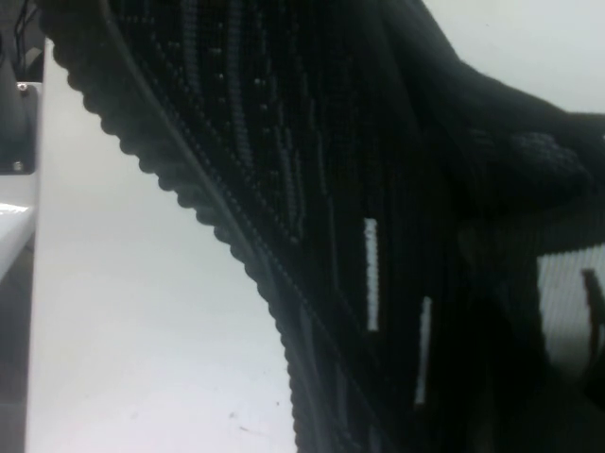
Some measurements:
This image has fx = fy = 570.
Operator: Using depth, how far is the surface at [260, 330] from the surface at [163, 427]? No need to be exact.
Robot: 9 cm
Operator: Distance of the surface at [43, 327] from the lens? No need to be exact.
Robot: 38 cm
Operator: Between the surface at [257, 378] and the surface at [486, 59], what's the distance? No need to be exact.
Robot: 39 cm
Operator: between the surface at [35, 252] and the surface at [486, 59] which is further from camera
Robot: the surface at [486, 59]
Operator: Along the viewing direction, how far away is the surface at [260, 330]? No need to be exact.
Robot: 40 cm
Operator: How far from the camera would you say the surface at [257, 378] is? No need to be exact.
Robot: 39 cm
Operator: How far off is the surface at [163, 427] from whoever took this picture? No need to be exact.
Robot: 36 cm
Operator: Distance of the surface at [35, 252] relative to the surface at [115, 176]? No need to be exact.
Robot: 8 cm
